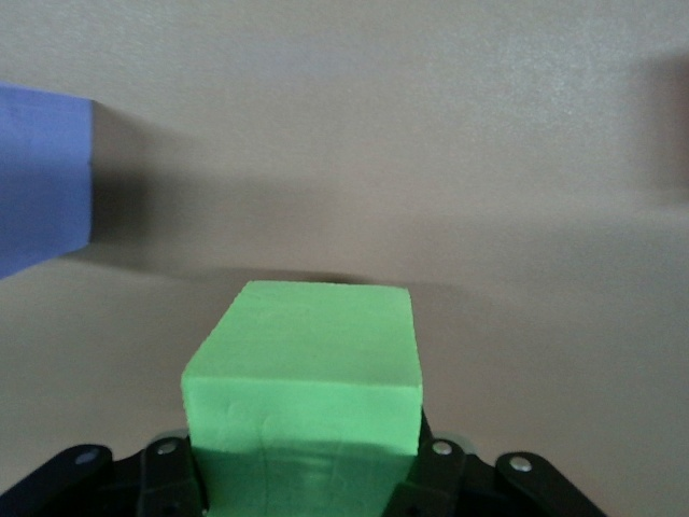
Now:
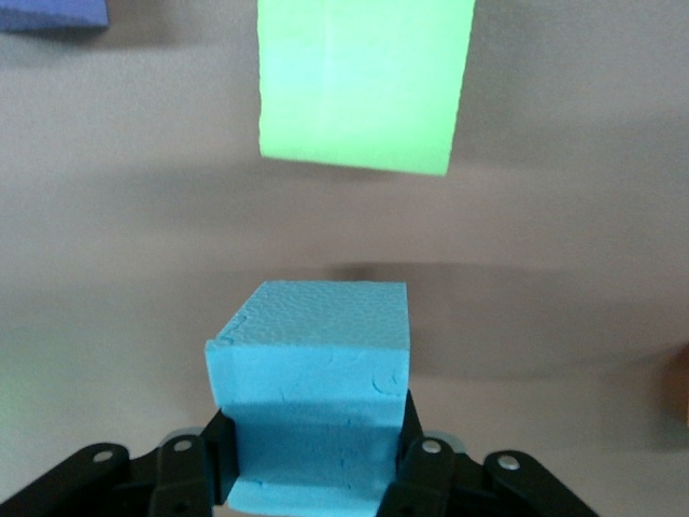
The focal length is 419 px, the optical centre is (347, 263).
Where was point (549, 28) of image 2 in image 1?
[470, 333]
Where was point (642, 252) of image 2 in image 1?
hidden
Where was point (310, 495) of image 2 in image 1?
out of view
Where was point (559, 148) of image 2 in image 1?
[467, 415]
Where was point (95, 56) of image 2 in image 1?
[70, 268]
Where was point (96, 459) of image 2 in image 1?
on the gripper
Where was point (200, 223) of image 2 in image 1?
[137, 419]
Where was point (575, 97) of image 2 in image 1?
[483, 383]
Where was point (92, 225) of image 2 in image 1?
[17, 402]
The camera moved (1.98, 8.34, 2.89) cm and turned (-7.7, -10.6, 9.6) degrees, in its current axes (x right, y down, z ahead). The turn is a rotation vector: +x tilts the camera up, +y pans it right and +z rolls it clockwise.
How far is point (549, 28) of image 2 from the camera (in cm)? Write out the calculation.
Match in image 1: (470, 333)
Lens distortion: small
Corrected for the turn = (470, 333) rotated by (7.7, 10.6, -9.6) degrees = (564, 250)
Disparity in y = 250 - 28 = 222 px
Pixels from centre = 250 - 263 = -13 px
Depth = (focal length * move down - pixels from centre * move ahead) / disparity = (419 * 8.34 - (-13) * 2.89) / 222 = (3494.46 - (-37.57)) / 222 = 3532.03 / 222 = 15.9 cm
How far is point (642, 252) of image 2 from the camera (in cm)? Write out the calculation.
Match in image 1: hidden, so can't triangulate
Estimated depth ~ 18.8 cm
